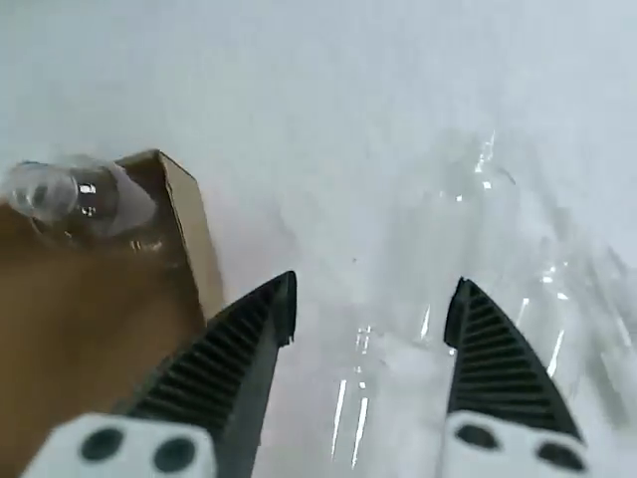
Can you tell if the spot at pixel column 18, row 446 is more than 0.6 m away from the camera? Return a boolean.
False
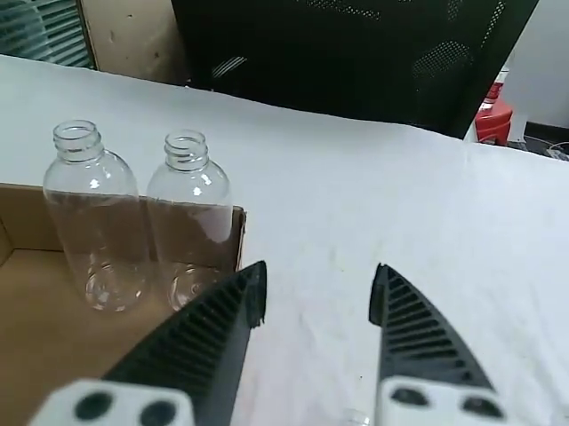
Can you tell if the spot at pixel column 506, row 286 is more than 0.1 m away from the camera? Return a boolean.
True
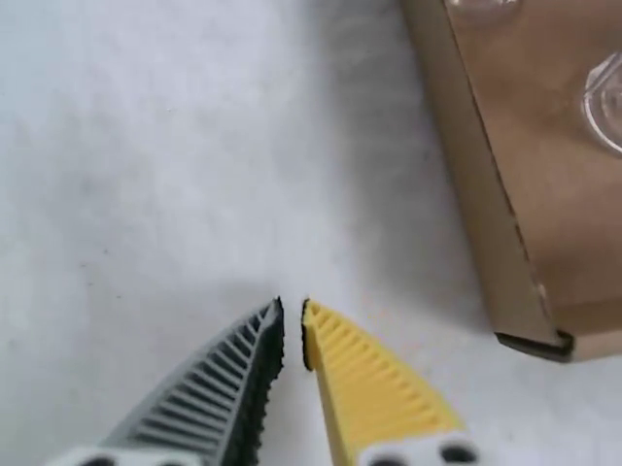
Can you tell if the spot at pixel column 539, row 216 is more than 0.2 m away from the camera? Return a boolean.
False
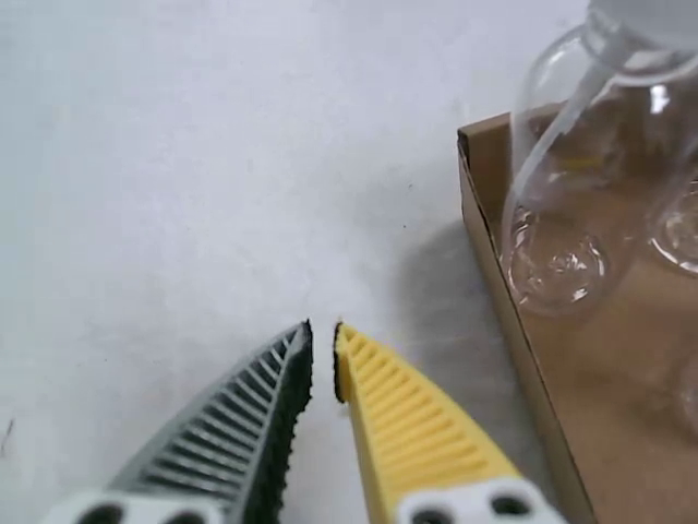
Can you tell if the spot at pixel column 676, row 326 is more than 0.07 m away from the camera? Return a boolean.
True
